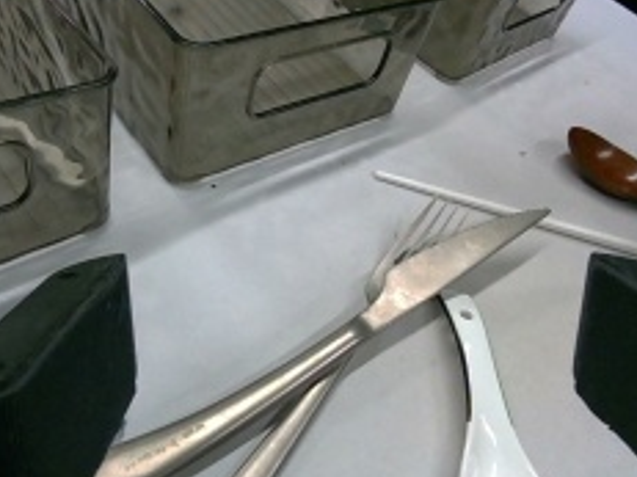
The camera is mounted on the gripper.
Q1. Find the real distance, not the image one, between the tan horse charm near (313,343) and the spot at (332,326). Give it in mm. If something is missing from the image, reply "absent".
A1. absent

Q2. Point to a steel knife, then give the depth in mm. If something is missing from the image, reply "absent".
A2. (332,340), 235 millimetres

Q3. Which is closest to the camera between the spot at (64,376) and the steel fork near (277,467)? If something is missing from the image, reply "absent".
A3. spot at (64,376)

